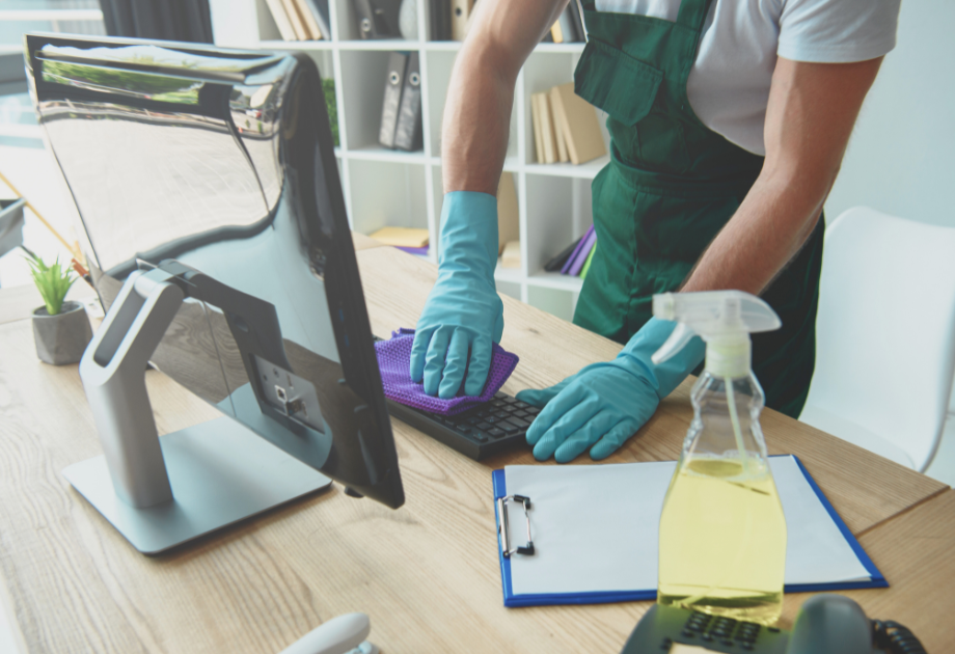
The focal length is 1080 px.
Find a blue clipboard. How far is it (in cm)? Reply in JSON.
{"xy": [650, 595], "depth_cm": 89.6}
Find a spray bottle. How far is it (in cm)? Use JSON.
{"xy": [721, 468], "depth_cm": 78.1}
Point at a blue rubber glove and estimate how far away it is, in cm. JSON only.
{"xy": [461, 301], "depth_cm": 136.0}
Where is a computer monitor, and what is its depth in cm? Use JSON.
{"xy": [215, 279], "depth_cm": 92.5}
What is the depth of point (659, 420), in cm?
119.3
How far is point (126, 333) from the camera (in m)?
0.998
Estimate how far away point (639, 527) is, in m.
0.978
